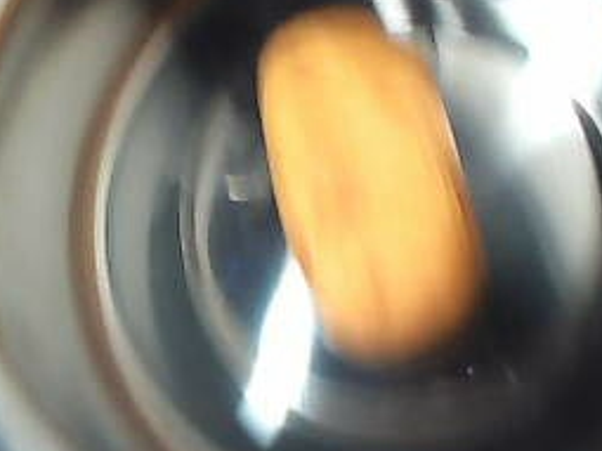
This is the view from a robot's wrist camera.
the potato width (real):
4.8 cm.
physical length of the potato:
9.9 cm.
